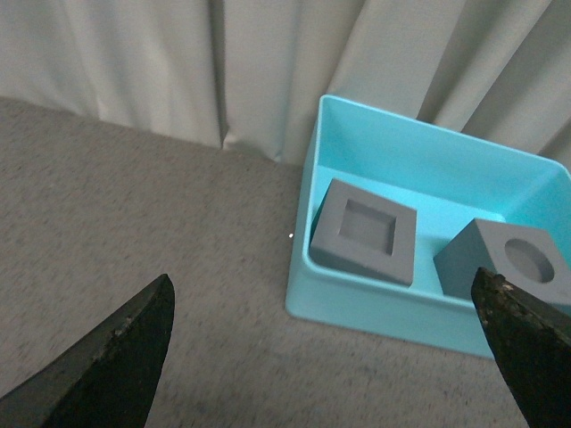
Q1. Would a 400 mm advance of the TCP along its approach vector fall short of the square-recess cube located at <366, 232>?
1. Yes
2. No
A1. 2. No

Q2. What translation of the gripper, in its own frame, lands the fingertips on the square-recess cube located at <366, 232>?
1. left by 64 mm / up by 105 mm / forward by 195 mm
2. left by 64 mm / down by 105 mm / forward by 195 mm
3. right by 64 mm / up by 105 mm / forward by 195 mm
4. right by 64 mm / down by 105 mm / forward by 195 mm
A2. 4. right by 64 mm / down by 105 mm / forward by 195 mm

